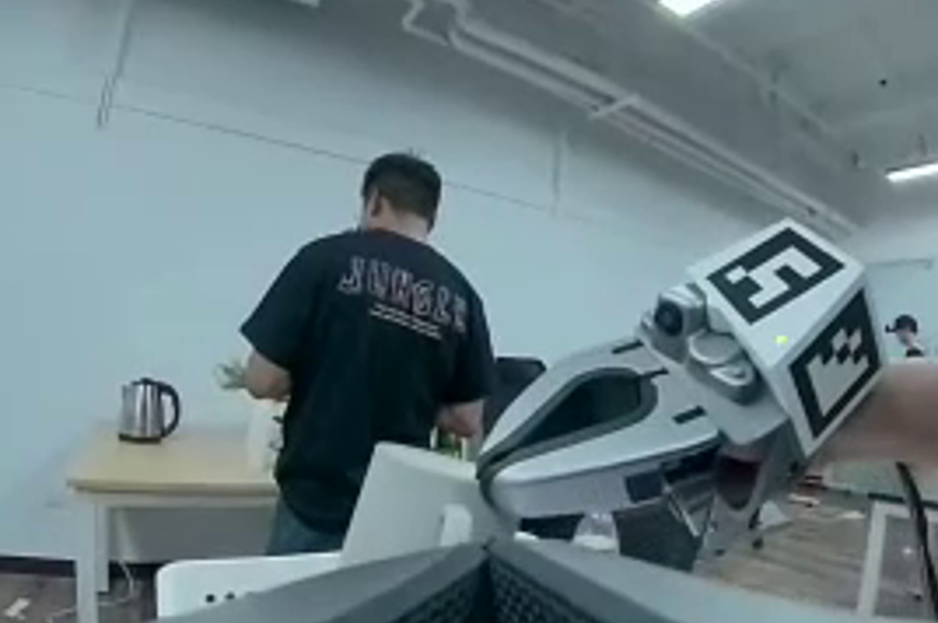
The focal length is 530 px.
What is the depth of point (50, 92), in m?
2.005
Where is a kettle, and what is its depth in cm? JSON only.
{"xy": [145, 411], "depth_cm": 170.7}
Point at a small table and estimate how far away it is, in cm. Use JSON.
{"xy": [183, 481], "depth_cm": 130.8}
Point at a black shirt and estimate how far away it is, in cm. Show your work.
Location: (365, 383)
Endpoints: (284, 424), (451, 269)
Span in pixels = √((451 − 284)² + (424 − 269)²) = 228 px
Actual span ≈ 49.2 cm
Depth = focal length × actual span ÷ span in pixels = 530 × 49.2 ÷ 228 = 114.4 cm
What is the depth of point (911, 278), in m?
4.588
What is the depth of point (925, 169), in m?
3.700
